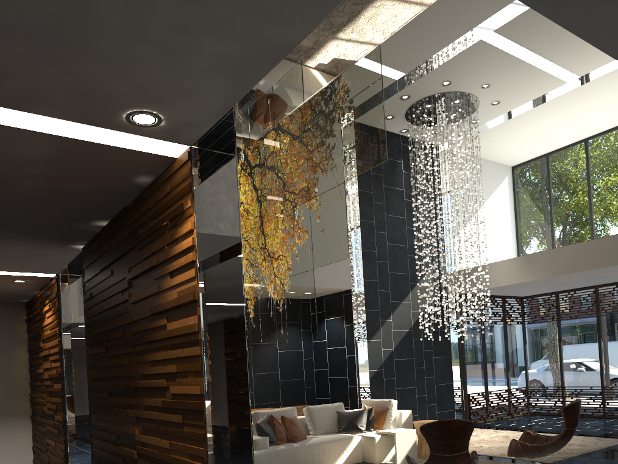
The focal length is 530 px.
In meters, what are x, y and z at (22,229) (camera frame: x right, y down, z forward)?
(-2.54, -0.01, 4.80)

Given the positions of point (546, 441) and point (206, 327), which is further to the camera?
point (546, 441)

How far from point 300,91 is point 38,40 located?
115 cm

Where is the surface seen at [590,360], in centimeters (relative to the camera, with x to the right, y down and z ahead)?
(604, 268, 1093)

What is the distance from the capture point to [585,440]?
785cm

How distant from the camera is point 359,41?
97.4 inches

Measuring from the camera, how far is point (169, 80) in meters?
2.67

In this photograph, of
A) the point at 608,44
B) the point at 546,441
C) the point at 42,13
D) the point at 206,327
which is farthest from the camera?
the point at 546,441

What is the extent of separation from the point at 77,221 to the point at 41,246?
1036 millimetres

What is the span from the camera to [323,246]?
423 cm

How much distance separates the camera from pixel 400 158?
11.0 metres

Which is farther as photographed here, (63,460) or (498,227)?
(498,227)

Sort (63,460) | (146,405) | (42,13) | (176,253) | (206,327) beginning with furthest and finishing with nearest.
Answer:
(63,460) → (146,405) → (176,253) → (206,327) → (42,13)

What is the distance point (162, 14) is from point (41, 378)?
6.94 metres

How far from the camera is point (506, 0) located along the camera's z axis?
7561 mm

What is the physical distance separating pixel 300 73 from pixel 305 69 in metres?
0.04

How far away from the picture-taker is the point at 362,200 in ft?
33.4

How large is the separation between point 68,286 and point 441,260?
590 centimetres

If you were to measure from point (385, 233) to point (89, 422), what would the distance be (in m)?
6.29

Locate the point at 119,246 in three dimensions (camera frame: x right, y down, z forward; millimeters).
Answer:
(-1574, 121, 4467)

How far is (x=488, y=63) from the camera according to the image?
29.3 ft

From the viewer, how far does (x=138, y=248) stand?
406cm

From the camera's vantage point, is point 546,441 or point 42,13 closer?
point 42,13
